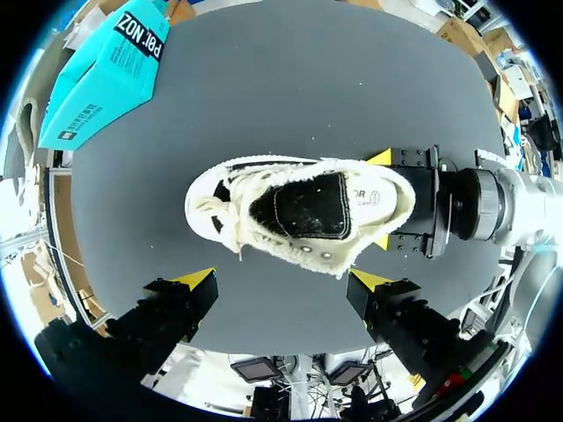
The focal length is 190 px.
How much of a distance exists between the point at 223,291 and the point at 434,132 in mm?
413

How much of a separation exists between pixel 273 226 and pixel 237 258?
0.112 meters

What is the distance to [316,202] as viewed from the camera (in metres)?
0.144

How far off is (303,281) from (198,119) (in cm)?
26.9

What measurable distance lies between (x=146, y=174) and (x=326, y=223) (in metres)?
0.272

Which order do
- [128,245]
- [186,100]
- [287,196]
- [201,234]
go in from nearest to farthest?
[287,196]
[201,234]
[186,100]
[128,245]

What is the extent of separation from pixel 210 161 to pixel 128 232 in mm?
209

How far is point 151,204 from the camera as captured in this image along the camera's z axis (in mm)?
236

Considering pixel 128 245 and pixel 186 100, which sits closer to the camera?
pixel 186 100

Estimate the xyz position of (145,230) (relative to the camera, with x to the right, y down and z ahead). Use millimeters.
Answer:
(-225, 40, 241)

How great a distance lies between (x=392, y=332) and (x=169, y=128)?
32.3 centimetres

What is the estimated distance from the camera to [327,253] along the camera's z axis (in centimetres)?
14.0

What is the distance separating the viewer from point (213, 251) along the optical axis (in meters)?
0.238

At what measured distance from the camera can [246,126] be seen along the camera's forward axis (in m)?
0.220

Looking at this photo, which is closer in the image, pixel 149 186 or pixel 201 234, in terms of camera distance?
pixel 201 234

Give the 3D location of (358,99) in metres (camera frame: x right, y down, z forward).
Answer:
(0.103, -0.146, 0.210)

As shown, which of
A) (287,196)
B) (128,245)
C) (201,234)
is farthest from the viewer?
(128,245)

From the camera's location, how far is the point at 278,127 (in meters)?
0.219

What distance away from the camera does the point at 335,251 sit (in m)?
0.142

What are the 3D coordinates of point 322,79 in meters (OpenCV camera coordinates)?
(0.054, -0.174, 0.209)

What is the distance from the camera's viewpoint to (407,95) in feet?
0.671

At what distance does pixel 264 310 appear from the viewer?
0.804ft

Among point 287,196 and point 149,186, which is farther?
point 149,186
